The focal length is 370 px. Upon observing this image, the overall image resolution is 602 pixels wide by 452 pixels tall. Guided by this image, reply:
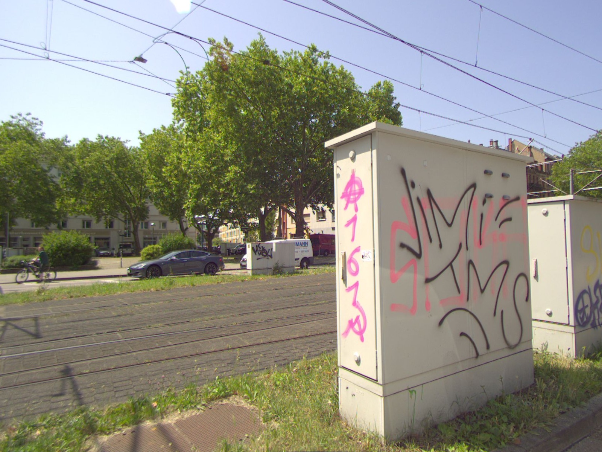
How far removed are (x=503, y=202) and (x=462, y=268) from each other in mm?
856

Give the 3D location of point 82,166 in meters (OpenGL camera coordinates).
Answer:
(-29.11, 7.58, -50.69)

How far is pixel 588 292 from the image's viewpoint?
4.29 metres

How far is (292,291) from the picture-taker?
33.2ft

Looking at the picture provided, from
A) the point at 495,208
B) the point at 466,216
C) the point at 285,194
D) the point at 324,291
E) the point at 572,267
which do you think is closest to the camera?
the point at 466,216

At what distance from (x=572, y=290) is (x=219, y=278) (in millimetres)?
11233

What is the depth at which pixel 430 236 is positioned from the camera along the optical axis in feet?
9.15

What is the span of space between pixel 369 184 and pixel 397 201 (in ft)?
0.87

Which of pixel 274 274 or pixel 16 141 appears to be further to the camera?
pixel 16 141

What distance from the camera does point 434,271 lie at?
9.21ft

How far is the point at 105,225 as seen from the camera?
73761 mm

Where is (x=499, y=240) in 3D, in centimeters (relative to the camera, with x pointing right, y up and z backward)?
(181, -13, -330)

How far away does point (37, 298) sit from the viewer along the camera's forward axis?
9.74m

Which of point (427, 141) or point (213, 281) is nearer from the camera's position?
point (427, 141)

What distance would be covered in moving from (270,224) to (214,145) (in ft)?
121

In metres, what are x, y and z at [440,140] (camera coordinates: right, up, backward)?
(1.11, 0.65, -2.89)

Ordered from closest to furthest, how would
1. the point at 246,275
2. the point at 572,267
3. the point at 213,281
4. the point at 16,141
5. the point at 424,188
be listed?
the point at 424,188 < the point at 572,267 < the point at 213,281 < the point at 246,275 < the point at 16,141

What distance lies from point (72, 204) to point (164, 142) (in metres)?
16.1

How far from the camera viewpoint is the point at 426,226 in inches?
109

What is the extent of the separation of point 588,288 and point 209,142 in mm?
32511

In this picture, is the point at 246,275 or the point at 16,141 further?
the point at 16,141

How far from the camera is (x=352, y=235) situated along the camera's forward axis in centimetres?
265

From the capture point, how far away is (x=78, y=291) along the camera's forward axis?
35.3 feet
